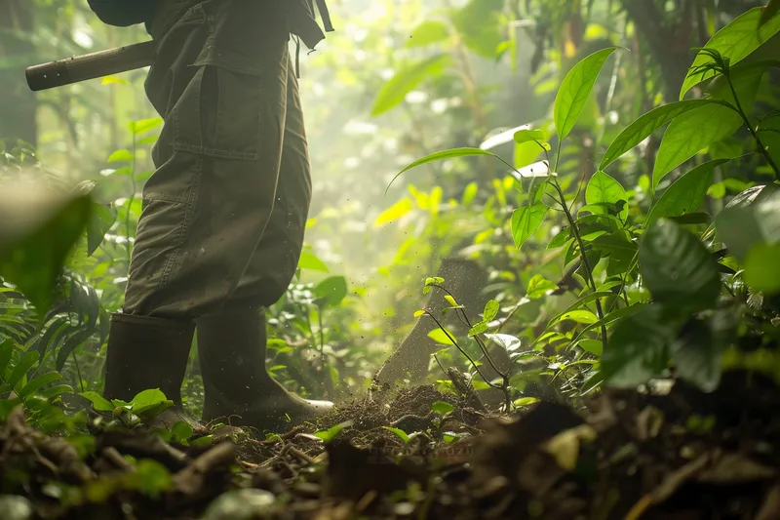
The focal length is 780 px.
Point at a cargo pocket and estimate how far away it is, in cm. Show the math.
Position in the image: (221, 108)
Opposite edges: (214, 156), (230, 53)
Size in pixels = sqrt((230 - 214)**2 + (156 - 53)**2) = 104 px
Actual size ~ 21.4 cm
Distance = focal length * actual size / size in pixels = 780 * 21.4 / 104 = 160.5 cm
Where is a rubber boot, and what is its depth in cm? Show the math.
Position in the image: (246, 376)
Opposite edges: (203, 317), (285, 430)
Size in pixels = sqrt((285 - 203)**2 + (430 - 317)**2) = 140 px
Actual size ~ 31.5 cm
Distance = focal length * actual size / size in pixels = 780 * 31.5 / 140 = 175.5 cm
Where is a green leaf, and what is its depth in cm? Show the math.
Position in the image: (647, 127)
Opposite edges: (599, 166), (712, 100)
Size in pixels = sqrt((712 - 599)**2 + (166 - 100)**2) = 131 px
Actual size ~ 19.8 cm
Distance = focal length * actual size / size in pixels = 780 * 19.8 / 131 = 117.9 cm
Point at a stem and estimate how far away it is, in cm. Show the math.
Position in the image: (584, 262)
Opposite edges: (557, 182), (605, 348)
Size in pixels = sqrt((605 - 557)**2 + (348 - 182)**2) = 173 px
Actual size ~ 28.0 cm
Distance = focal length * actual size / size in pixels = 780 * 28.0 / 173 = 126.2 cm
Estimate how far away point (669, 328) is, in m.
0.895
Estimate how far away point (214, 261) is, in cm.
156.5
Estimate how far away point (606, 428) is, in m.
0.867
